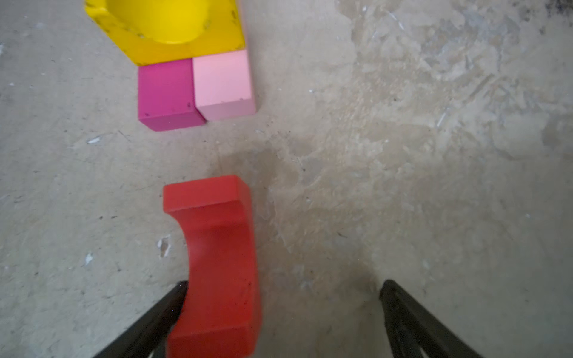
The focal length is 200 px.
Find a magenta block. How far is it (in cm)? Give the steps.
Position in the image: (167, 92)
Edges: (138, 101), (194, 92)
Size in the image = √((194 - 138)² + (101 - 92)²) = 57 px
True size ≈ 2.9 cm
Depth = focal length × true size / size in the image = 200 × 2.9 / 57 = 10.2 cm
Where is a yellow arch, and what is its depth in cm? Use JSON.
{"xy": [173, 33], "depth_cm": 9.4}
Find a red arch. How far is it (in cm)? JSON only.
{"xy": [217, 248], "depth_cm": 8.9}
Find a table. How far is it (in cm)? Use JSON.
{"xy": [403, 155], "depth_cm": 11.2}
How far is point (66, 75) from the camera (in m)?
0.121
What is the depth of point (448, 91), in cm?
12.0
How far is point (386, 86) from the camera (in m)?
0.120
